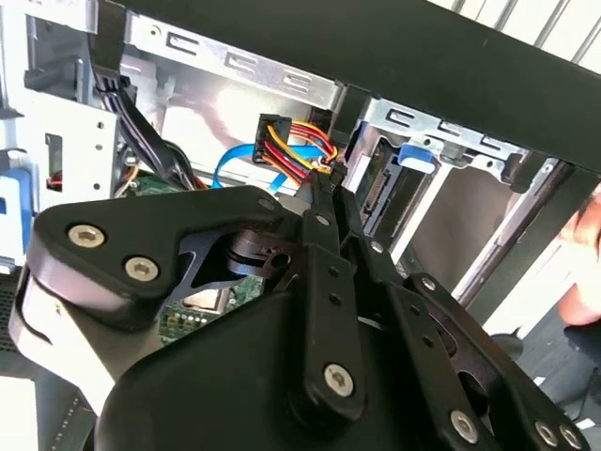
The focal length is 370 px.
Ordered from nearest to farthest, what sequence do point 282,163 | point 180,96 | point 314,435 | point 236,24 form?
point 314,435 < point 236,24 < point 282,163 < point 180,96

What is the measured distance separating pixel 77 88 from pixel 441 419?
20.7 cm

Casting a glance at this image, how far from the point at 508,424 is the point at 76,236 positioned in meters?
0.103

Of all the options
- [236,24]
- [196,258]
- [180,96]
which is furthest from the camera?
[180,96]

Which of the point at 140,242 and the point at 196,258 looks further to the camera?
the point at 196,258

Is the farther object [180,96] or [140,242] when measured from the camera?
[180,96]

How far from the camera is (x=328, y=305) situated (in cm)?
8.3

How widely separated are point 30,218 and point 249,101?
7.55 inches

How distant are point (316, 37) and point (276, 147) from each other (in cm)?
5.5

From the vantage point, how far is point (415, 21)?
0.133 m

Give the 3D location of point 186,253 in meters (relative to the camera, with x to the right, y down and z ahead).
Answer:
(-0.029, 0.008, 0.096)

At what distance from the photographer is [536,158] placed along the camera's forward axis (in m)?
0.169

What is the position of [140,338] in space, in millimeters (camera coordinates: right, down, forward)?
(-31, 23, 73)

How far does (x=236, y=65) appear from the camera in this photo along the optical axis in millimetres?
141

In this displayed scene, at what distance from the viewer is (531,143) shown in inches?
6.35

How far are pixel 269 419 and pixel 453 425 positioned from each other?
34 mm

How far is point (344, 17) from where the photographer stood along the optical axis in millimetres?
132

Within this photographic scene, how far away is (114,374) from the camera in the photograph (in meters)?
0.065

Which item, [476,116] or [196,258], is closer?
[196,258]

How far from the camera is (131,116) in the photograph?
0.190m

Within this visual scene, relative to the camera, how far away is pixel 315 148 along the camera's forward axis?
0.770ft

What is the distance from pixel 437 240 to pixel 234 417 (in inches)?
9.99

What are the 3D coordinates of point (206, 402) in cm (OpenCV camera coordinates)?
(-1.5, 3.0, 6.1)
